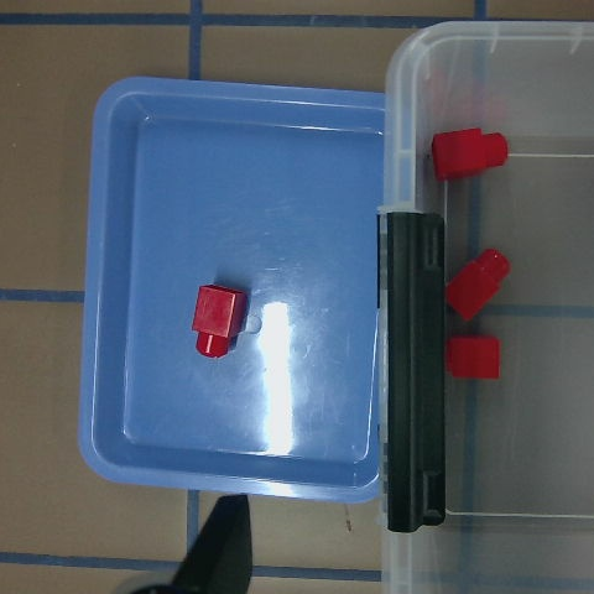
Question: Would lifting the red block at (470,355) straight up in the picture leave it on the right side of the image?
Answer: Yes

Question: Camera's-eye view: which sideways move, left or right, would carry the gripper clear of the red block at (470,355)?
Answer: Left

